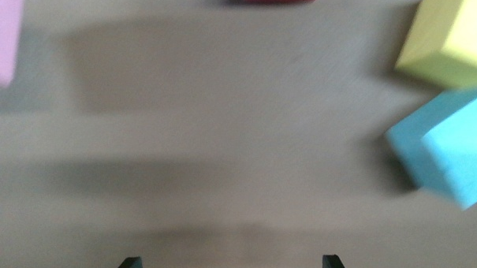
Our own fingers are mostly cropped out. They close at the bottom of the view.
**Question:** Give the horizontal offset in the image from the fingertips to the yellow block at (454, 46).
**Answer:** right: 139mm

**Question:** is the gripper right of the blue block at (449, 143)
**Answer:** no

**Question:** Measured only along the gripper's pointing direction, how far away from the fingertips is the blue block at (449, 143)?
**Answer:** 46mm

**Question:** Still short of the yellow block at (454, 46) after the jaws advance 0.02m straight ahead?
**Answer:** yes

